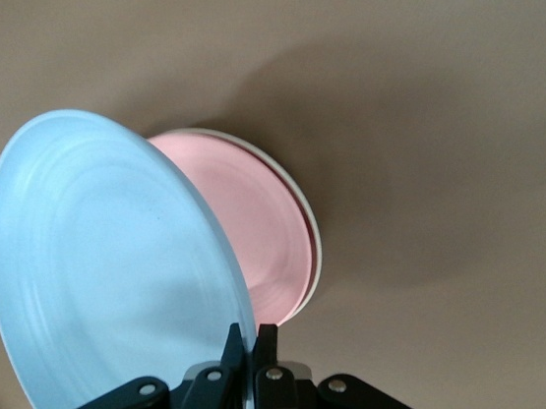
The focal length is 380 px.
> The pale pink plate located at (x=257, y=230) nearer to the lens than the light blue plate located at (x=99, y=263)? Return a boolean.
false
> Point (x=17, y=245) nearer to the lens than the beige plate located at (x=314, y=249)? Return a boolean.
true
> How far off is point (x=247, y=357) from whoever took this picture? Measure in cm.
approximately 13.9 cm
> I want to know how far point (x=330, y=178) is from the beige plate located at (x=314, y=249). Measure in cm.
approximately 5.8 cm
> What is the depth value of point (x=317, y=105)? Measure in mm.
approximately 287 mm
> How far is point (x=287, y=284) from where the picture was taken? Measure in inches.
approximately 12.5 in
